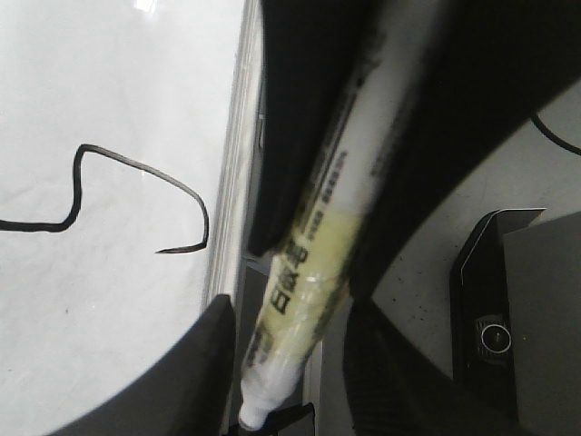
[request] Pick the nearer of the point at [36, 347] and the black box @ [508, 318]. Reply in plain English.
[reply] Depth-wise, of the point at [36, 347] and the black box @ [508, 318], the nearer is the point at [36, 347].
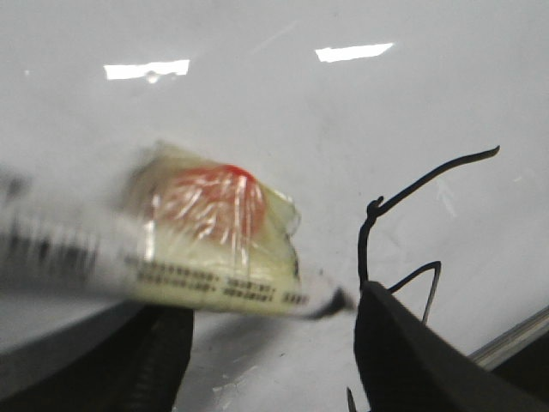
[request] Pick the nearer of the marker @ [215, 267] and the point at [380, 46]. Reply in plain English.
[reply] Depth-wise, of the marker @ [215, 267] and the point at [380, 46], the nearer is the marker @ [215, 267].
